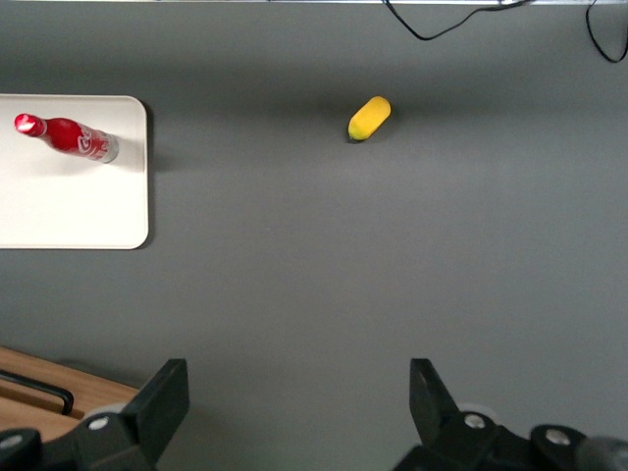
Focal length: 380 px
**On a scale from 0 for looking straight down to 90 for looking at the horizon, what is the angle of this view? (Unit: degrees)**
Roughly 3°

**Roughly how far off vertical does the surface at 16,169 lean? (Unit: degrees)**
Roughly 90°

